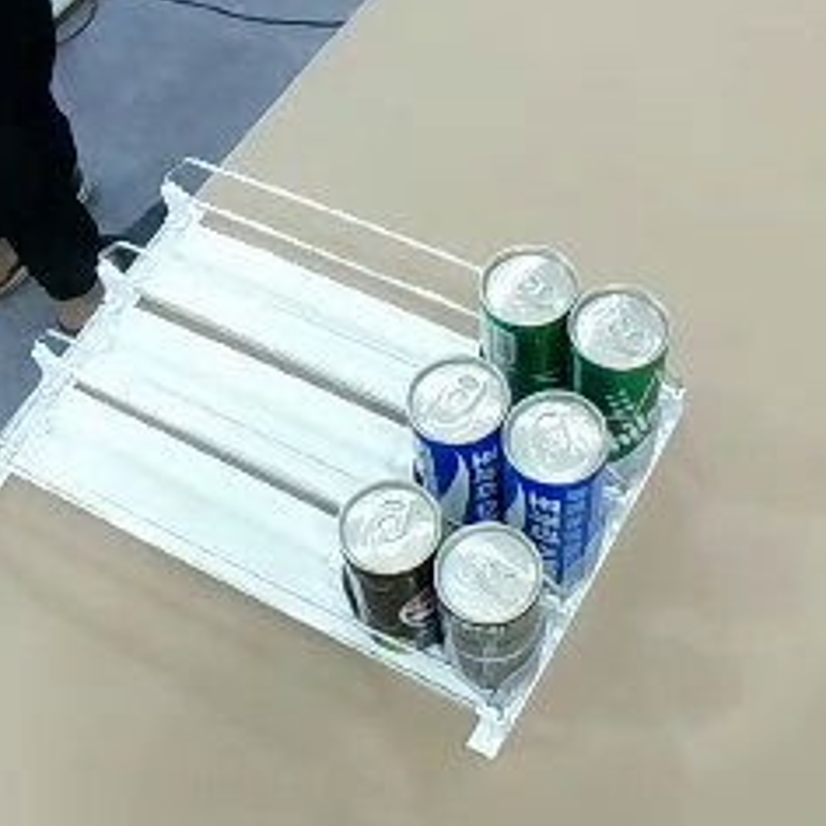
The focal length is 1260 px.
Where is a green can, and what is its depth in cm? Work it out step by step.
Position in the image: (617, 327)
Edges: (572, 374), (663, 374)
Span in pixels = 663 - 572 = 91 px
True span ~ 4.6 cm
Depth = focal length * true span / span in pixels = 1260 * 4.6 / 91 = 63.7 cm
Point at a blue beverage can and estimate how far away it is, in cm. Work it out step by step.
Position in the image: (463, 397)
Edges: (414, 442), (502, 442)
Span in pixels = 502 - 414 = 88 px
True span ~ 4.3 cm
Depth = focal length * true span / span in pixels = 1260 * 4.3 / 88 = 61.6 cm
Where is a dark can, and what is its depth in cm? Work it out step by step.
Position in the image: (393, 526)
Edges: (344, 565), (432, 565)
Span in pixels = 432 - 344 = 88 px
True span ~ 4.2 cm
Depth = focal length * true span / span in pixels = 1260 * 4.2 / 88 = 60.1 cm
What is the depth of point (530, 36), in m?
0.90
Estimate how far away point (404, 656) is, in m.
0.69
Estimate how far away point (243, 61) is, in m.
2.17
